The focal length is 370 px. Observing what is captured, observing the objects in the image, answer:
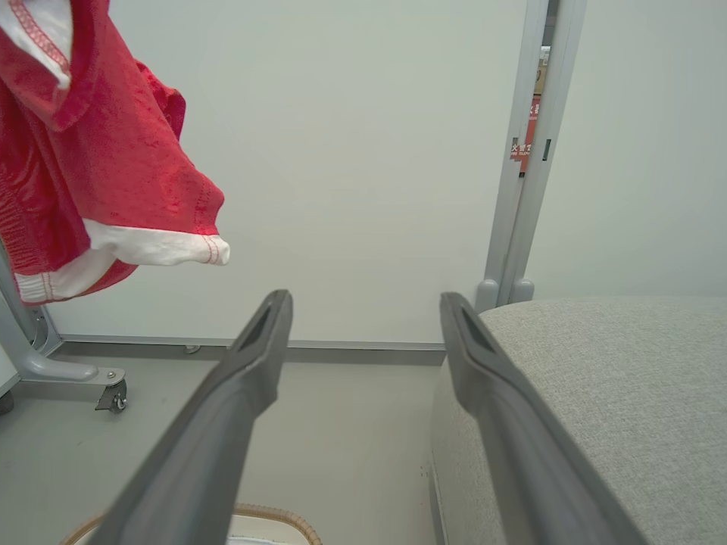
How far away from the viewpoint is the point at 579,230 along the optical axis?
2.347 ft

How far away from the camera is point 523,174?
691mm

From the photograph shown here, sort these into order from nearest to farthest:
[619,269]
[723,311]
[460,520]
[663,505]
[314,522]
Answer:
[663,505] < [460,520] < [723,311] < [314,522] < [619,269]

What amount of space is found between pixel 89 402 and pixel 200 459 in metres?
0.97

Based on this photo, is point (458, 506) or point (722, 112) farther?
point (722, 112)

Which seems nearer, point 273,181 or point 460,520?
point 460,520

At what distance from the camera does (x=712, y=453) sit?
0.24 metres

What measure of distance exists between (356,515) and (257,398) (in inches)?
23.87

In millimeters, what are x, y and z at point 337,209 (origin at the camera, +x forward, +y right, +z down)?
(717, -49, -121)

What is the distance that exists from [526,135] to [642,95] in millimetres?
186

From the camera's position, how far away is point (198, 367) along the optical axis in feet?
2.95

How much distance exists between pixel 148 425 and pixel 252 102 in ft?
2.19

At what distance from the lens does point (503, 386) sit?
2.91 inches

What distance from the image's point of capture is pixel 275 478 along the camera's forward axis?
24.59 inches

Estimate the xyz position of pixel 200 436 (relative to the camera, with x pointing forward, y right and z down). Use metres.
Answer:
(0.064, -0.030, 0.030)

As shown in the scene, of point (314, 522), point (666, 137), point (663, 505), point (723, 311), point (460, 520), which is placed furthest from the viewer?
point (666, 137)

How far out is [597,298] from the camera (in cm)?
47.0

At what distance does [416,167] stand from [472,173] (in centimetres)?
10.1

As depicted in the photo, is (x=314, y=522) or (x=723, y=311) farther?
(x=314, y=522)

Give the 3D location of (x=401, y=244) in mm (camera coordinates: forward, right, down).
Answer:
(743, 77, -55)

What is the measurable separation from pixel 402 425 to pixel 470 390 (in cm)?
71.6

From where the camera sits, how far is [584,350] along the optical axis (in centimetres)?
36.0

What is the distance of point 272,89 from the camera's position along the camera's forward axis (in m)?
0.63
